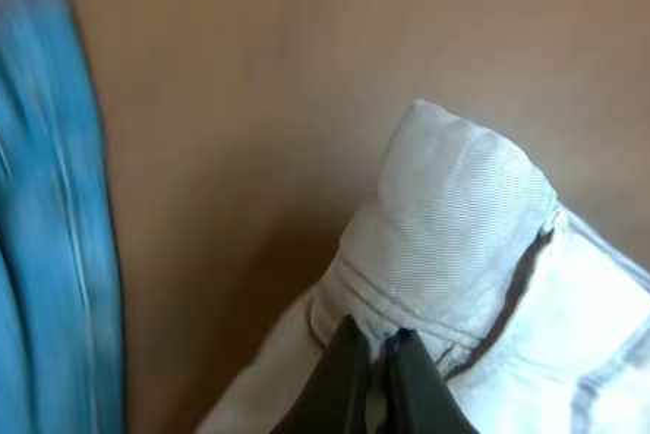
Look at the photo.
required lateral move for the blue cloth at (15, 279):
left
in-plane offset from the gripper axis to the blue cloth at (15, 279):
left: 6.7 inches, down: 2.7 inches
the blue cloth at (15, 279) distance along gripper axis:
4.1 inches
